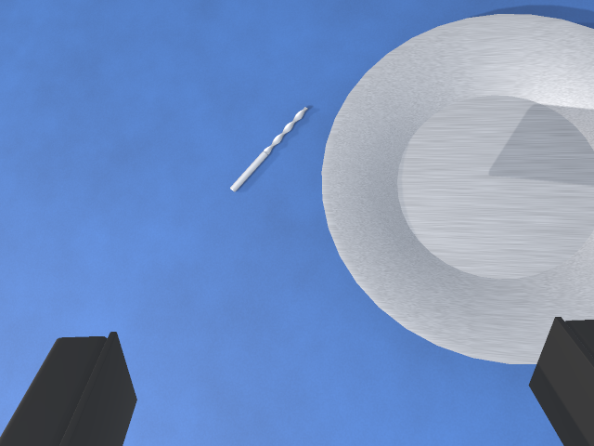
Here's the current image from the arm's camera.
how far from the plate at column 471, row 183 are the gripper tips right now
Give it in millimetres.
133 millimetres.
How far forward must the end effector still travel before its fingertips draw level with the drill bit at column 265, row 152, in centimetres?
14.3 centimetres.
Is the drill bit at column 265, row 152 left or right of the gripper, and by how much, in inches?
0.7 inches left.
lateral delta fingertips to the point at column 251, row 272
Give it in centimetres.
2.7 centimetres left.
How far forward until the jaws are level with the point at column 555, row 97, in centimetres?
12.8 centimetres.
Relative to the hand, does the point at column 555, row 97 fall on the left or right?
Right.
